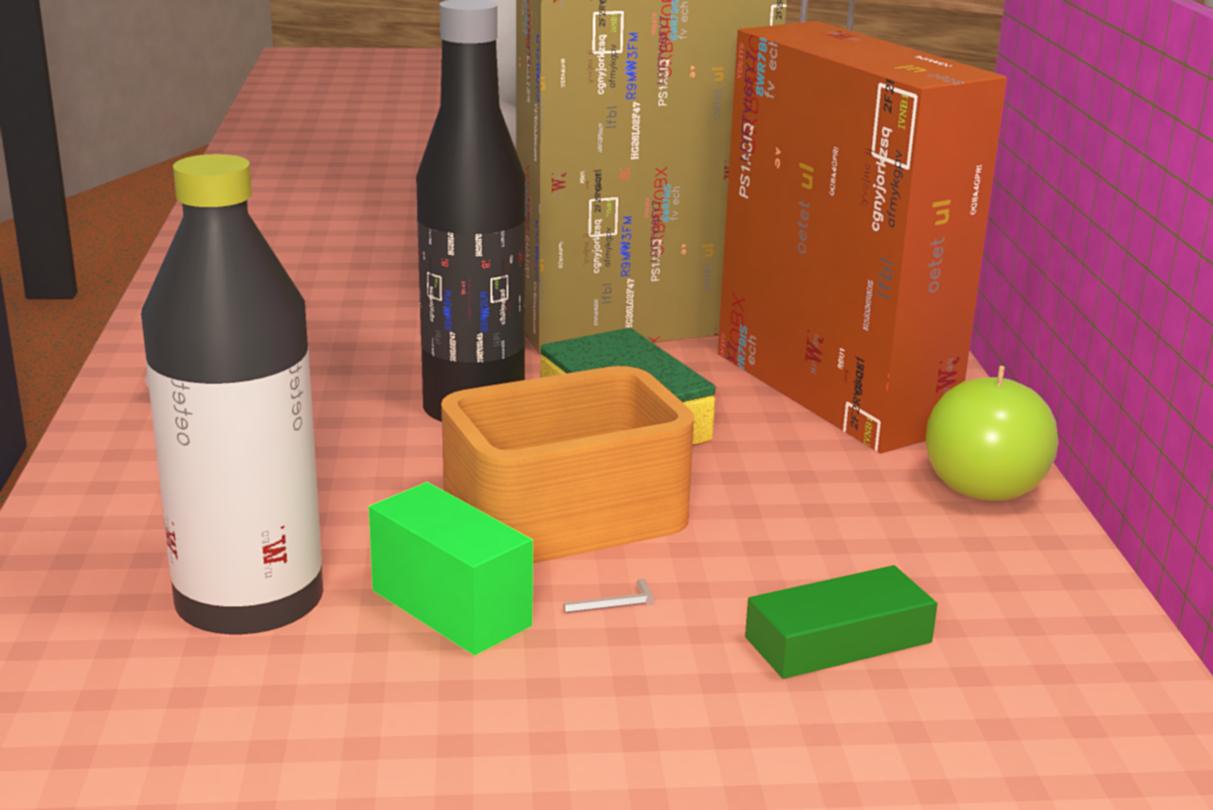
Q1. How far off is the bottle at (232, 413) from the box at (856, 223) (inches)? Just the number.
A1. 14.4

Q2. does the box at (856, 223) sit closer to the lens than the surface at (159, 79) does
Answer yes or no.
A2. Yes.

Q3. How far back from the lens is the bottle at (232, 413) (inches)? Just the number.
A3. 24.6

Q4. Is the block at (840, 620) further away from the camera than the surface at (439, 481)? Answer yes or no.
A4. No.

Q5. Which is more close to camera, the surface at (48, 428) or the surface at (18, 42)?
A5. surface at (48, 428)

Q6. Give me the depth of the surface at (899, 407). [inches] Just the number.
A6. 33.1

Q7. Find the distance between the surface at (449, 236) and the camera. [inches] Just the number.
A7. 32.2

